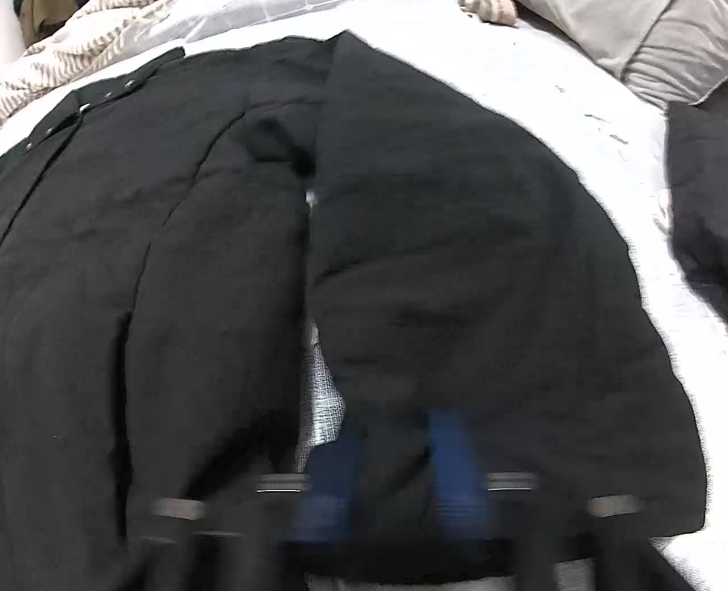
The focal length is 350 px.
Determine the distance from the surface at (369, 134) to the surface at (444, 403). Report lengths in cm.
Approx. 11.9 cm

Find the depth of the surface at (369, 134). Report lengths in cm.
Approx. 14.9 cm

Given 5.2 cm, is the surface at (199, 360) nearer the camera than that?
No

